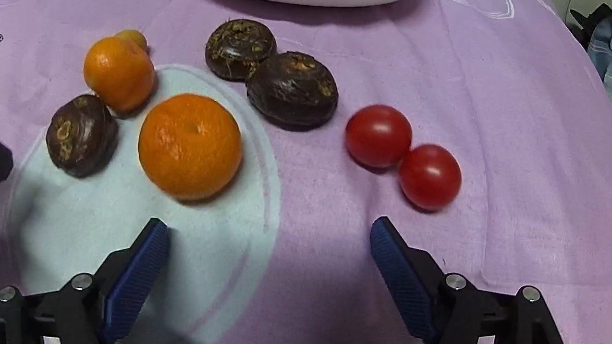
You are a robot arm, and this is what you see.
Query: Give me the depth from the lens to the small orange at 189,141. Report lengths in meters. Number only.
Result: 0.109
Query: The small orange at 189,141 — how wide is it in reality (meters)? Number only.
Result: 0.042
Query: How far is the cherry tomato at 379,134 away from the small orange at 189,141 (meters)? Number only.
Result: 0.079
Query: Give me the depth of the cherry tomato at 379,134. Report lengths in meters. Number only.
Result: 0.123
